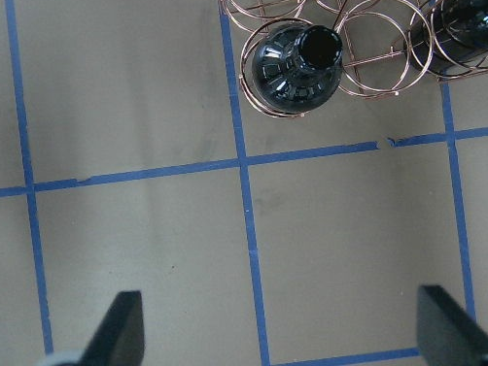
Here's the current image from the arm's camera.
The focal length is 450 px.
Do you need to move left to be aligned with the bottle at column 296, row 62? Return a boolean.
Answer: False
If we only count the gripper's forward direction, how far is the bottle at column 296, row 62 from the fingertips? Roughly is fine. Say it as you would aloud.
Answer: Twelve centimetres
